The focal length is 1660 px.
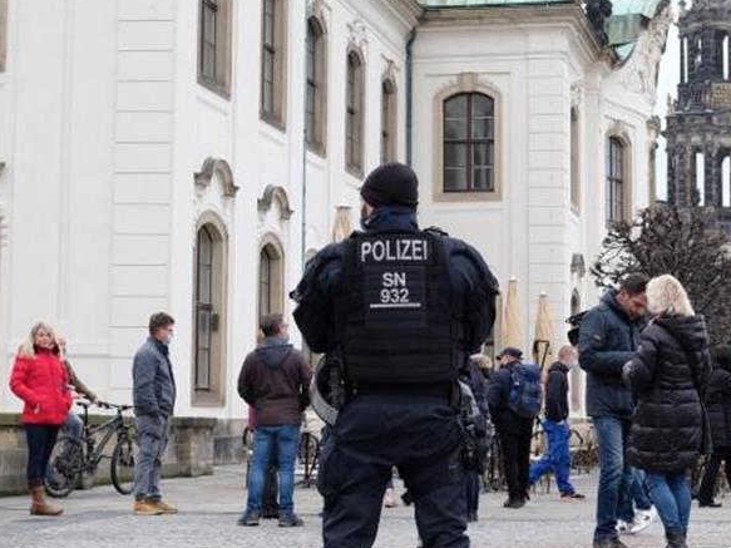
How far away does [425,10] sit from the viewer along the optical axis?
118ft

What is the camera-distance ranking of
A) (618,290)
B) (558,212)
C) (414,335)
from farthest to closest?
(558,212) > (618,290) > (414,335)

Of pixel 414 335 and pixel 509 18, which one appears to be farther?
pixel 509 18

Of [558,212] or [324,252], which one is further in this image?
[558,212]

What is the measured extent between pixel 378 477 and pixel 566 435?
13.6 m

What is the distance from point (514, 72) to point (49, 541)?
25881 millimetres

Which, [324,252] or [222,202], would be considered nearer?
[324,252]

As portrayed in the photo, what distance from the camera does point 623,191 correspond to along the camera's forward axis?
42956mm

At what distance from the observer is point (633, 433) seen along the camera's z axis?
10432 mm

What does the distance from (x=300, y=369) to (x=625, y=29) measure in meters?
32.0

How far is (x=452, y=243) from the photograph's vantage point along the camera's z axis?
6.52 m

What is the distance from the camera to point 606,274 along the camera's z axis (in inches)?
1487

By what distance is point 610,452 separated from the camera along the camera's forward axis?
11.1m

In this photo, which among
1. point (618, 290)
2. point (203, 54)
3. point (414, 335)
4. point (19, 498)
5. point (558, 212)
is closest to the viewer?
point (414, 335)

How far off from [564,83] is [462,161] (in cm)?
280

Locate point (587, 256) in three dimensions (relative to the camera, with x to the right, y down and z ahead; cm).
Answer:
(537, -42, 4023)

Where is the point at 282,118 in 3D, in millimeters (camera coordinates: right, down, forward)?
(-1344, -2524, 27067)

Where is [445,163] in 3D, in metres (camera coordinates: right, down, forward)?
(1.77, -2.43, 36.67)

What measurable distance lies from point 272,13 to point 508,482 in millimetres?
12492

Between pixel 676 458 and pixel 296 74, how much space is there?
60.0 feet

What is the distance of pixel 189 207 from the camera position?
22.7 meters

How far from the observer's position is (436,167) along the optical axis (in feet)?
120

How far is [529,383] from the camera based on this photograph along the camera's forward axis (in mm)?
16253
